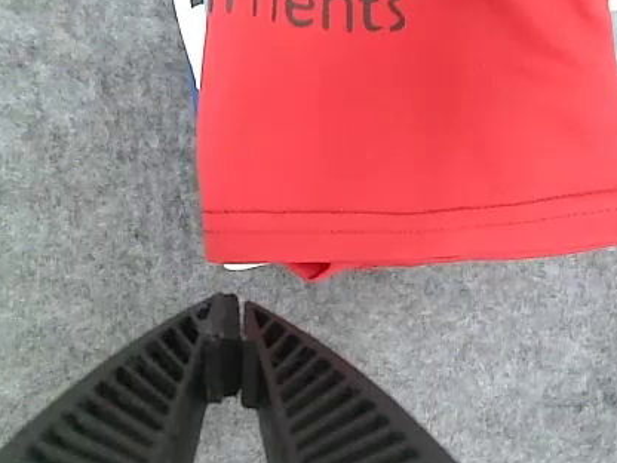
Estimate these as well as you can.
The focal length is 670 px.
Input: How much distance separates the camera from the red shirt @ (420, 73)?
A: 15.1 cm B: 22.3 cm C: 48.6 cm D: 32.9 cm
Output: B
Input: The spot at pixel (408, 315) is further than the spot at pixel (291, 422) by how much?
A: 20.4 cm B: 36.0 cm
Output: A
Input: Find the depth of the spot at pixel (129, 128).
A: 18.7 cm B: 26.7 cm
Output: B
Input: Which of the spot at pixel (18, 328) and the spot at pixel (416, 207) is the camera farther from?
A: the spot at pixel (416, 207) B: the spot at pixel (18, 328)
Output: B
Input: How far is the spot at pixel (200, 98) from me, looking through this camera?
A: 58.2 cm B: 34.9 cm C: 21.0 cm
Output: C
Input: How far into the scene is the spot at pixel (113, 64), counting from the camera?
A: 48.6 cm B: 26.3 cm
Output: B
